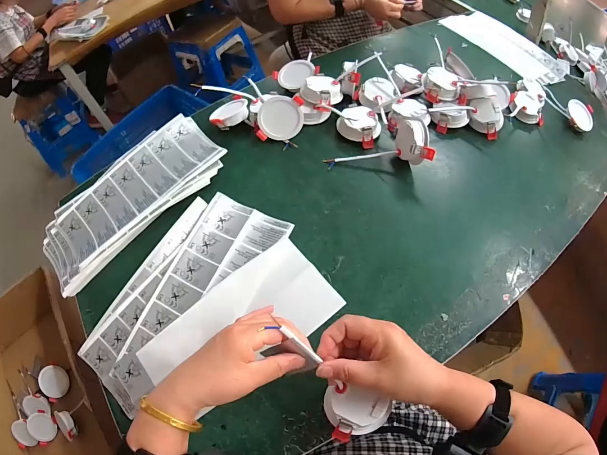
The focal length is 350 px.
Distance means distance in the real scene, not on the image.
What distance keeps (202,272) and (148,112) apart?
1.143m

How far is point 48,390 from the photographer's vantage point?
507mm

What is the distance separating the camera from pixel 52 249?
48.5 cm

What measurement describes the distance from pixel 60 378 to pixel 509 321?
122.1cm

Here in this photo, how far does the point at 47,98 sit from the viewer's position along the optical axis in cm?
134.3

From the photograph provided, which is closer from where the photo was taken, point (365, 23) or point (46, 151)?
point (365, 23)

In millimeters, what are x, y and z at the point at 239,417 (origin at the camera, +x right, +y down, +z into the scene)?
(-72, 223, 356)

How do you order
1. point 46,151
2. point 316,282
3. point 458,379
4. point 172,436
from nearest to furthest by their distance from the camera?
point 172,436, point 458,379, point 316,282, point 46,151

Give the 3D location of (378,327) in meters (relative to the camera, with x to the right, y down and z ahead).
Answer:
(0.068, 0.087, 0.292)

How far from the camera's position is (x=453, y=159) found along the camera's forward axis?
0.529 metres

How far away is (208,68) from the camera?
4.657ft

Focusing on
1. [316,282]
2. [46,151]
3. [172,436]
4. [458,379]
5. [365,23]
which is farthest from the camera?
[46,151]

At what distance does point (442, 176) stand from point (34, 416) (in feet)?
2.998

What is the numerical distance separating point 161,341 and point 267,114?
1.242 ft

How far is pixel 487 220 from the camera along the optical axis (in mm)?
467

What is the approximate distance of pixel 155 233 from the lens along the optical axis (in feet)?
1.551

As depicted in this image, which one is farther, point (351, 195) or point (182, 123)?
point (182, 123)

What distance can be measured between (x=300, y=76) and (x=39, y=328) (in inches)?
31.26

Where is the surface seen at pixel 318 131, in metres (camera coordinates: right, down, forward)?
(0.027, -0.163, 0.574)

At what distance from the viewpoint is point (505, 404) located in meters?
0.261

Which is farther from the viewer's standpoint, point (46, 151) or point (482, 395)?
point (46, 151)

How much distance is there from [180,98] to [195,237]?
3.559ft

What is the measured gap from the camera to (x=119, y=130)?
1.309 m
